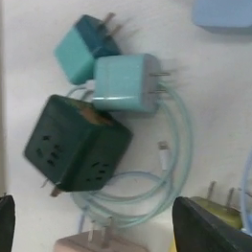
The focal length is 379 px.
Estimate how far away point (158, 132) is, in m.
0.292
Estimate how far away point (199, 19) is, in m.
0.242
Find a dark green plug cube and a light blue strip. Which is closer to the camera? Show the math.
Dark green plug cube: pixel (75, 143), depth ≈ 26.8 cm
Light blue strip: pixel (230, 9), depth ≈ 23.0 cm
Depths: 23.0 < 26.8
Answer: light blue strip
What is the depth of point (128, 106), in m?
0.276
